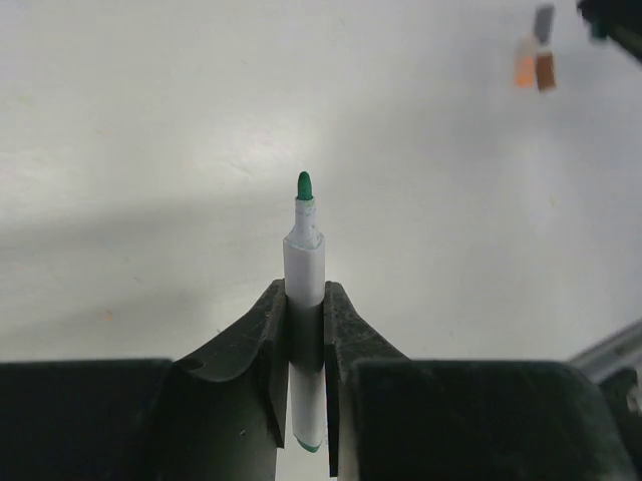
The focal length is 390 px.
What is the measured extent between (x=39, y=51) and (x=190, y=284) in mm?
129

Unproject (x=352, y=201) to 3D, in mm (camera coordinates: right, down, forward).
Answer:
(19, -30, 267)

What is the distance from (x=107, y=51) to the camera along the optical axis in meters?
0.190

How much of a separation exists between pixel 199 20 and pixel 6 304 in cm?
17.1

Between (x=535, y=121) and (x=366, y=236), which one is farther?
(x=535, y=121)

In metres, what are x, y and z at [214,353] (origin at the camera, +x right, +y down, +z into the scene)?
(-0.023, 0.022, 0.081)

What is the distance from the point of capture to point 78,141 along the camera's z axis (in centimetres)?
18.7

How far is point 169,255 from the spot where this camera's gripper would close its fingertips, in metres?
0.100

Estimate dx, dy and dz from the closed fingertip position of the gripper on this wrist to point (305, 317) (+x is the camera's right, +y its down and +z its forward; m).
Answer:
(0.000, 0.006, -0.025)

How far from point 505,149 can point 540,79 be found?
82mm

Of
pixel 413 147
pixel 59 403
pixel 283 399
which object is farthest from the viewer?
pixel 413 147

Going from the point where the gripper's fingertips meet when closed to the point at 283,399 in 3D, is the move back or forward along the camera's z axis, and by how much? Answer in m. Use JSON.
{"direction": "back", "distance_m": 0.038}

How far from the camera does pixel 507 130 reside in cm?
34.0

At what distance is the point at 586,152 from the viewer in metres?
0.405

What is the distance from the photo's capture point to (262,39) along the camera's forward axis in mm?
227

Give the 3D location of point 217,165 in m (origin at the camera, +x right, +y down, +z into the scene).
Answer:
(-0.060, -0.045, 0.220)

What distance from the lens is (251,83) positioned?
0.742 ft

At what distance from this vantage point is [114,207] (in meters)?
0.197

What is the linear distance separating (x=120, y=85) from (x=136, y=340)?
130mm

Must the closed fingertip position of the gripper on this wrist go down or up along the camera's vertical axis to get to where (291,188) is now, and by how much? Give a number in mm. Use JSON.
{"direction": "up", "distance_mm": 52}

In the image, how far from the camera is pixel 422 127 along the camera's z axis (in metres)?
0.292

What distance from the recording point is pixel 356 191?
26.8 cm

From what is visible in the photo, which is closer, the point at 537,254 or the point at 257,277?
the point at 257,277

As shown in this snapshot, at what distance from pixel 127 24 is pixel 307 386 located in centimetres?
19.2

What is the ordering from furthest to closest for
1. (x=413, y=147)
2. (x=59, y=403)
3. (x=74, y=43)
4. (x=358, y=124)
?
(x=413, y=147) > (x=358, y=124) > (x=74, y=43) > (x=59, y=403)

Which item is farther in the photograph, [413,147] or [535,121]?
[535,121]

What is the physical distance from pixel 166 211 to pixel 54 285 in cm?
6.2
